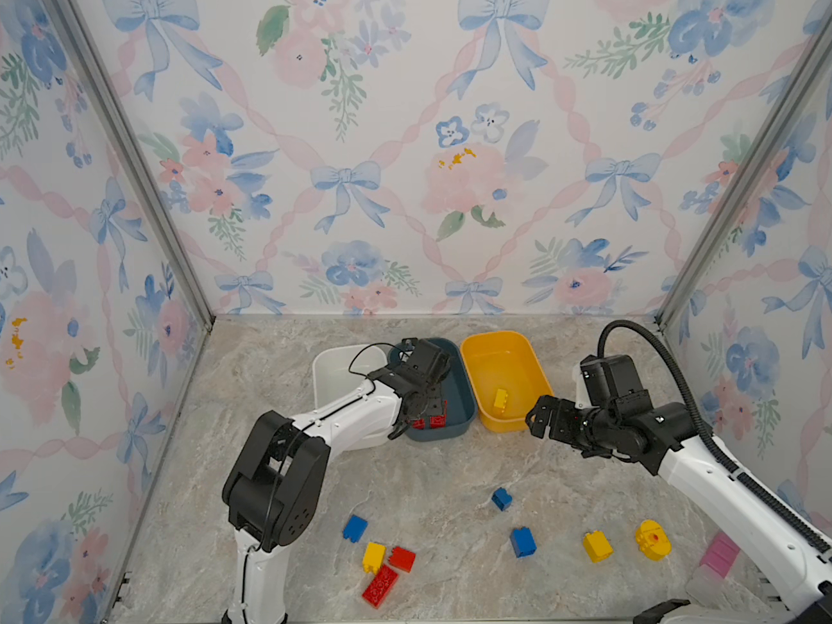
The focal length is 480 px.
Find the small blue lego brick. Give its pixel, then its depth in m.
(500, 496), 0.898 m
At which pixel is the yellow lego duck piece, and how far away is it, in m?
(648, 533), 0.853 m
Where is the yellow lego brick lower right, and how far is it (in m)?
(597, 544), 0.846 m
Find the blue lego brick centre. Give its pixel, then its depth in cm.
(522, 542), 85.3 cm
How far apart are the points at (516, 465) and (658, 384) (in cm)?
41.3
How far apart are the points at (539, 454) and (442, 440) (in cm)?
20.1
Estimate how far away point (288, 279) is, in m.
1.180
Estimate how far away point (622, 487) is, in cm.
94.4
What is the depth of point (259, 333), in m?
1.205
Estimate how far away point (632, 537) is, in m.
0.880
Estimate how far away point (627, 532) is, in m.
0.886
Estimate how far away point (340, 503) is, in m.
0.921
